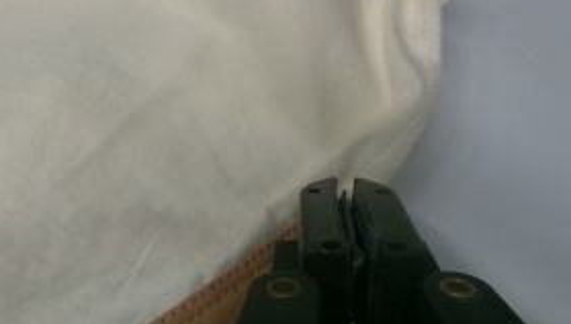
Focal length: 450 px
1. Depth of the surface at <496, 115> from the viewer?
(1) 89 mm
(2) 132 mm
2
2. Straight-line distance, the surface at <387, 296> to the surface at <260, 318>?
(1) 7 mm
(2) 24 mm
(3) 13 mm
2
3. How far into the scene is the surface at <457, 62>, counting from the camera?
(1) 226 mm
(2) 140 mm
2
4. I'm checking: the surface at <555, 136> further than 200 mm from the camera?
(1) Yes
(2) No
2
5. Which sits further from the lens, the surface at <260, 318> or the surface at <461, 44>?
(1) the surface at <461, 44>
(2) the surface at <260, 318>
1
